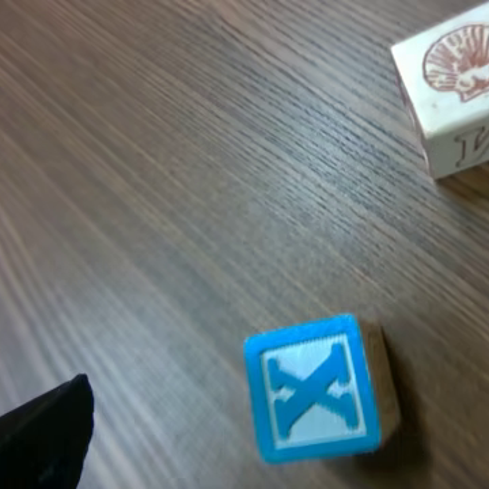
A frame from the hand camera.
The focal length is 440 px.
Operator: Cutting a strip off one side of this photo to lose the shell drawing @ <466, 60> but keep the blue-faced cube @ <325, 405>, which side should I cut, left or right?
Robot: right
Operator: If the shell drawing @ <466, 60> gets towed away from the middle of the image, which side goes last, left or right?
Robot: left
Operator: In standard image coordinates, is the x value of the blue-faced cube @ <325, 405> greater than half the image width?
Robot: yes
